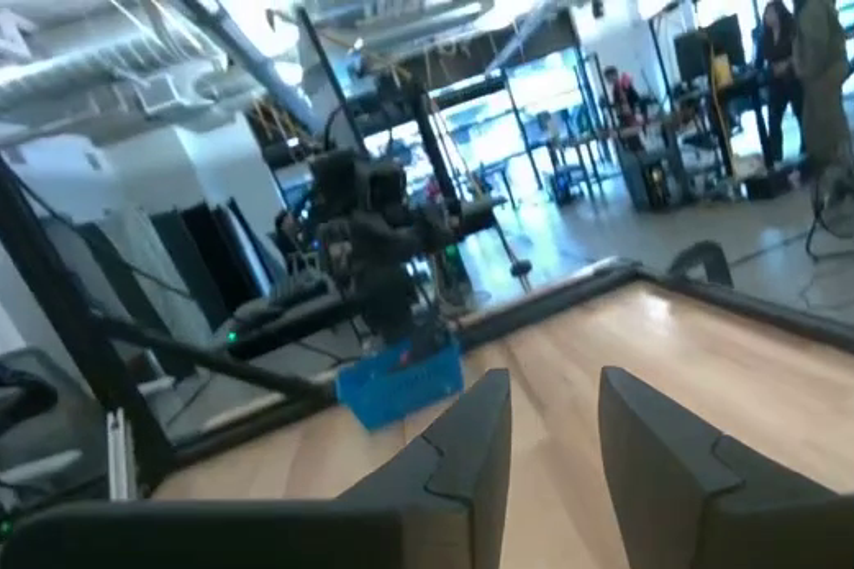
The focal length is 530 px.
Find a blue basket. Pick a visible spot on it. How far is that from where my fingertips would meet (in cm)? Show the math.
Where the fingertips would meet: pixel (558, 389), depth ≈ 10.9 cm
Blue basket: pixel (386, 394), depth ≈ 61.8 cm
Forward = object depth − fingertip depth = 61.8 − 10.9 = 50.9 cm
Right of the fingertips ≈ -15.1 cm
Down from the fingertips ≈ 9.2 cm
Distance = √(forward² + right² + down²) = √(50.9² + (-15.1)² + 9.2²) = 53.9 cm
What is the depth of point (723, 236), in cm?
376.3
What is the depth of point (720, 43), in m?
4.238
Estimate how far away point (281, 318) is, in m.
1.200
